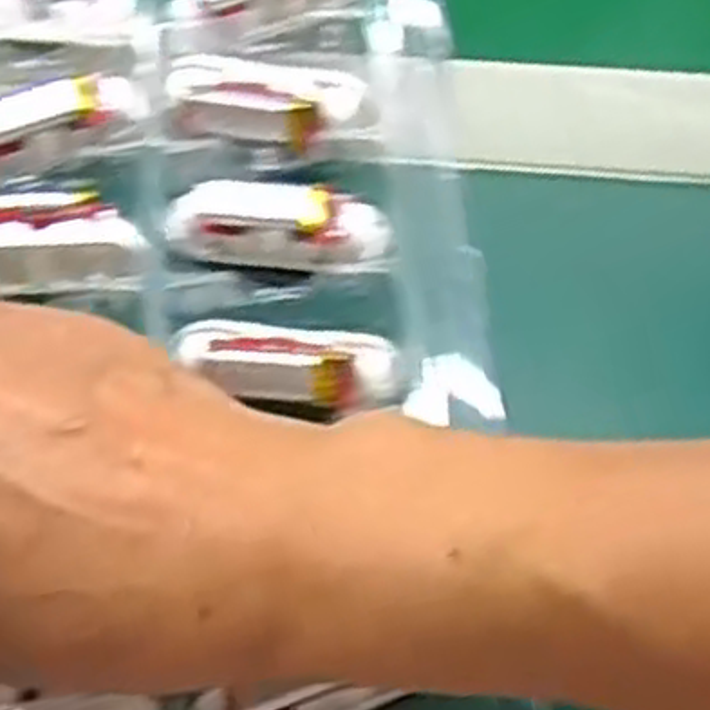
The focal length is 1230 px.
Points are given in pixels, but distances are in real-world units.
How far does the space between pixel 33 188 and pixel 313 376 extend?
106 millimetres

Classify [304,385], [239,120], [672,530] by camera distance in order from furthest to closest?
[239,120]
[304,385]
[672,530]

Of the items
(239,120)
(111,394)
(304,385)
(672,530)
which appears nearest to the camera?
(672,530)

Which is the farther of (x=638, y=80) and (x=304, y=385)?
(x=638, y=80)

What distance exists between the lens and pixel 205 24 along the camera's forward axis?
0.388m

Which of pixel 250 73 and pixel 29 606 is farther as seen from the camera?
pixel 250 73

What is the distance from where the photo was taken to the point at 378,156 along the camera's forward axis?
367mm

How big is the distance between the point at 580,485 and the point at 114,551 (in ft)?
0.301

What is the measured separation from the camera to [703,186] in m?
0.397

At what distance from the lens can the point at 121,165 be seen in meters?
0.365

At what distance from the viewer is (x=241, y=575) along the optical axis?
24.4 centimetres

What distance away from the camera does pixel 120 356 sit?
0.892 feet

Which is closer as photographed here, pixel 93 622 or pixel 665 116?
pixel 93 622

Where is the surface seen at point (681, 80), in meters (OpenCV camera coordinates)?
(0.106, -0.089, 0.403)

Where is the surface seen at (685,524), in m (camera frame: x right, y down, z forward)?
(0.060, 0.031, 0.228)

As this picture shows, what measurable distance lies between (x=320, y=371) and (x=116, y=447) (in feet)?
0.308

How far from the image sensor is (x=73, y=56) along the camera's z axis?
384 millimetres

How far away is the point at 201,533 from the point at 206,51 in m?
0.196

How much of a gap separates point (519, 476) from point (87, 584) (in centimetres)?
8.8

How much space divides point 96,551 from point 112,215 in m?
0.148

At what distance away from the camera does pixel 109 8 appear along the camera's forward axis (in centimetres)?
38.7

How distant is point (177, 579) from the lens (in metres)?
0.245

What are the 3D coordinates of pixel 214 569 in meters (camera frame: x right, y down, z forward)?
(-0.028, 0.042, 0.244)
